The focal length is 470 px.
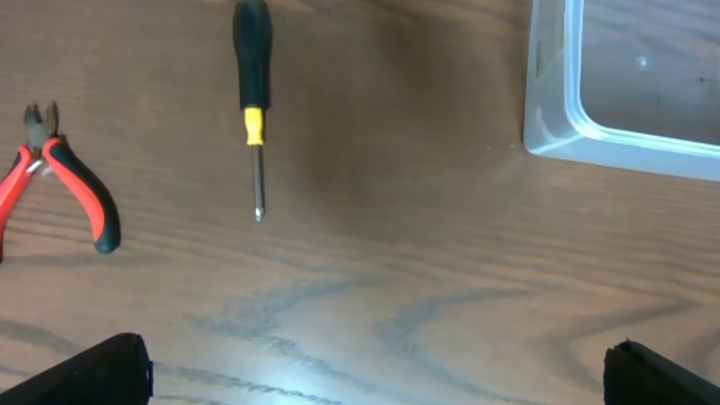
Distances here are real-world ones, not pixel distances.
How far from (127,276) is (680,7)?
0.44m

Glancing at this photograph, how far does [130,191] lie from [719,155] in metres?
0.35

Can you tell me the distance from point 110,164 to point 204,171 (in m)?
0.06

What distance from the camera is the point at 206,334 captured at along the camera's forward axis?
30.6 cm

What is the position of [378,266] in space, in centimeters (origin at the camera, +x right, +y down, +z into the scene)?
(1.2, 4.3, 31.3)

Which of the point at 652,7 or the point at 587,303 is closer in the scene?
the point at 587,303

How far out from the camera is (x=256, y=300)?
30.9cm

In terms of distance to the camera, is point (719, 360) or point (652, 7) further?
point (652, 7)

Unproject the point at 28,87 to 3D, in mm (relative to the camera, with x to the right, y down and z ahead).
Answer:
(-222, -77, 321)

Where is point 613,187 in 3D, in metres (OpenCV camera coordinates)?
(0.180, -0.011, 0.324)

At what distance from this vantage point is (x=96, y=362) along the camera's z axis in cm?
8.1

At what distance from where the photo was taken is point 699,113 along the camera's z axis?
12.98 inches

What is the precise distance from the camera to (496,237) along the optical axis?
0.32 meters

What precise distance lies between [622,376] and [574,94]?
0.579 feet

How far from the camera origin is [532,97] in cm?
31.5

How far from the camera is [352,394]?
11.96 inches

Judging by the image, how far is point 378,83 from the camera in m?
0.33

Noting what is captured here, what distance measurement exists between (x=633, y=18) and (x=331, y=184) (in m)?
0.26

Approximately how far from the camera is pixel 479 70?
33.1cm

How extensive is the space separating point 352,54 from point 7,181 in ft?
0.79
